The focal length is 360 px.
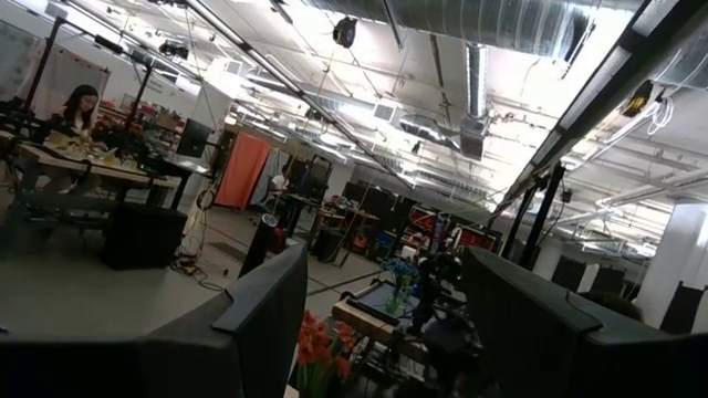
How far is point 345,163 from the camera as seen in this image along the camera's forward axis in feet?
19.819

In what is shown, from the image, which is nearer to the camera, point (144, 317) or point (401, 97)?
point (144, 317)

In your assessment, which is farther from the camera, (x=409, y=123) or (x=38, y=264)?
(x=409, y=123)

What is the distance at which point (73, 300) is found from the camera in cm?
244.1

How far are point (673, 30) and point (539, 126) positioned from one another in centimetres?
288.1

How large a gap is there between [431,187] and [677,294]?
3200 millimetres

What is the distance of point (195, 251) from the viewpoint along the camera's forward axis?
415.7 centimetres

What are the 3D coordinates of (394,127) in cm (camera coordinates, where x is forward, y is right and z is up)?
(538.6, 57.3, 111.5)

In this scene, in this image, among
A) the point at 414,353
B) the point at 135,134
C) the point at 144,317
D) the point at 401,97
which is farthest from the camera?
the point at 401,97

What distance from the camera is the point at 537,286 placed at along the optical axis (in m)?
0.076

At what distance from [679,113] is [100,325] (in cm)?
469.3

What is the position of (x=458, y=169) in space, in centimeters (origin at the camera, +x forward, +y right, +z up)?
(563.5, 160.9, 50.7)

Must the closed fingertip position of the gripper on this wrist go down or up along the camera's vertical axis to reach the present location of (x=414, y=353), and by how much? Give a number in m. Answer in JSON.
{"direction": "down", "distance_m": 0.690}

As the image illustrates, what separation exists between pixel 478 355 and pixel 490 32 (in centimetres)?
215.4

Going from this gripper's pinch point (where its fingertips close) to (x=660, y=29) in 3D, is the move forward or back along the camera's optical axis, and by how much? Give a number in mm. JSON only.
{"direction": "forward", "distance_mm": 1132}

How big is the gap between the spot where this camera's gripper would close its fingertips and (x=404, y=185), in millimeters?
5834

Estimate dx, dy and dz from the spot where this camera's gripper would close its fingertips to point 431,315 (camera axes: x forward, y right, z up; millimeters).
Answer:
(1765, 387, -577)

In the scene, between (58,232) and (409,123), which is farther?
(409,123)

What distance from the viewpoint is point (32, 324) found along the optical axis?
206.3cm

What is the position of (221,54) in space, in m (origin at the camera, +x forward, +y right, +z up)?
(5.266, -1.985, 2.177)

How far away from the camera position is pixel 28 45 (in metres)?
3.707

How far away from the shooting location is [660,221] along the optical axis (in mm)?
4727

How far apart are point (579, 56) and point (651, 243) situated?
393.1 cm

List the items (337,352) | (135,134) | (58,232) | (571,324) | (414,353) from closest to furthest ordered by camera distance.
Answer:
(571,324), (337,352), (414,353), (58,232), (135,134)

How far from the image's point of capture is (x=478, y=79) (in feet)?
10.543

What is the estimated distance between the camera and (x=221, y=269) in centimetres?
413.4

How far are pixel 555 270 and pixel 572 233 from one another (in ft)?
1.902
